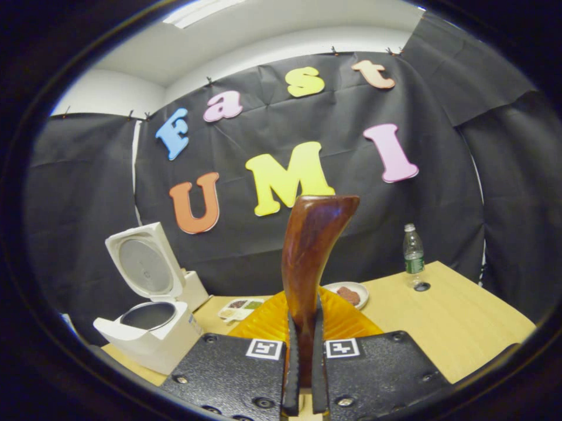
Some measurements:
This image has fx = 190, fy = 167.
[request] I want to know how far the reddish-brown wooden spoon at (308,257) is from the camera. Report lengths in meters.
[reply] Looks like 0.081 meters.
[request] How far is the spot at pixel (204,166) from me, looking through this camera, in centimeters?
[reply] Maybe 87.1 centimeters.
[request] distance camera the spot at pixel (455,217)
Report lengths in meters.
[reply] Its depth is about 0.571 meters.
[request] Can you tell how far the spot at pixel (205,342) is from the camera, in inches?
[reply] The camera is 2.4 inches from the spot at pixel (205,342).
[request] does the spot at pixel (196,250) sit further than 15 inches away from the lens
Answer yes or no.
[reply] yes
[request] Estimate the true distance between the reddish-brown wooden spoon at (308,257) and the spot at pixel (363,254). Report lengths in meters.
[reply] 0.711 meters
